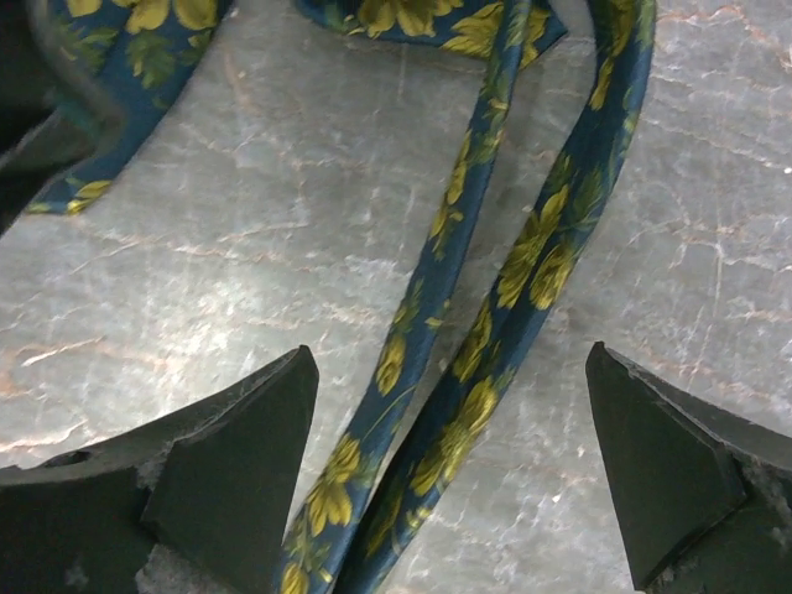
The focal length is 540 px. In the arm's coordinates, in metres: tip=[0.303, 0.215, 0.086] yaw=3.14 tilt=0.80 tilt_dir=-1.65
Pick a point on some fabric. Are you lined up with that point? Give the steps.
Fabric: at (144, 37)
Where the gripper would land if lowered straight down: (442, 334)
Offset right in the picture ≈ -0.102 m
Offset up in the picture ≈ 0.105 m
Picture right, in the arm's axes = (cos(yaw), sin(yaw)) = (cos(3.14), sin(3.14)) = (-1.000, 0.002)
Picture up, in the arm's axes = (-sin(yaw), cos(yaw)) = (-0.002, -1.000)
Move = offset right × picture right + offset up × picture up = -0.102 × (-1.000, 0.002) + 0.105 × (-0.002, -1.000) = (0.102, -0.105) m
Goal = tip + move = (0.303, 0.215) + (0.102, -0.105) = (0.405, 0.110) m
Distance to move = √(0.102² + (-0.105)²) = 0.146 m
Lined up (within 0.02 m)? 0.146 ≥ 0.02, so no
